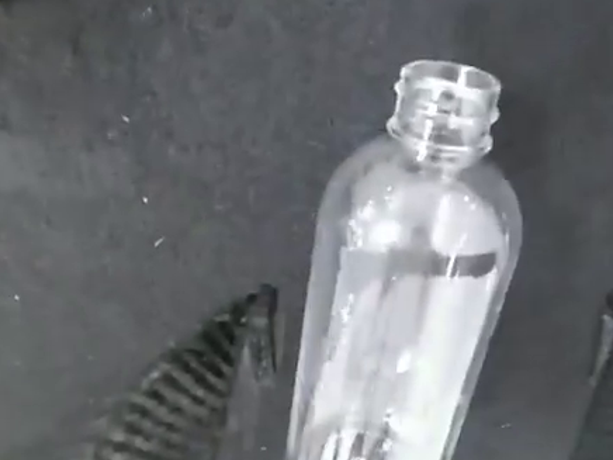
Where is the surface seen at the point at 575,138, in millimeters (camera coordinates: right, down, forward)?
(60, -20, 139)

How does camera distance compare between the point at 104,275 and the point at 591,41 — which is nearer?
the point at 591,41

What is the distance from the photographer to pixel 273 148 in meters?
0.15

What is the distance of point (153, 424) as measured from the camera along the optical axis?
9.3 centimetres

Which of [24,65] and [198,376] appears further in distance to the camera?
[24,65]

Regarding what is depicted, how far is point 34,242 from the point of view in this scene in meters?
0.17

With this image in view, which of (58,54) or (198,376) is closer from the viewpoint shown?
(198,376)

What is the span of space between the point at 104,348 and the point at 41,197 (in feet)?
0.16

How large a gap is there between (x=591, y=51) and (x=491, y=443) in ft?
0.38

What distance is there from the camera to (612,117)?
5.32 inches

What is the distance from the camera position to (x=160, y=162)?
0.506 feet

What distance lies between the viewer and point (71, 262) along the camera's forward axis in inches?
6.77

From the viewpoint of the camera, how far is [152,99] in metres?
0.15

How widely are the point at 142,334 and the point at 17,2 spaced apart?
90 mm

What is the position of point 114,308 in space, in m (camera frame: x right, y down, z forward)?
(-0.052, 0.021, 0.178)

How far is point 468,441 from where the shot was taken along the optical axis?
18.6cm

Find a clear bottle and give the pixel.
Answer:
(402, 311)

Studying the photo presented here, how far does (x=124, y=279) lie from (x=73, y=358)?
3.4 centimetres
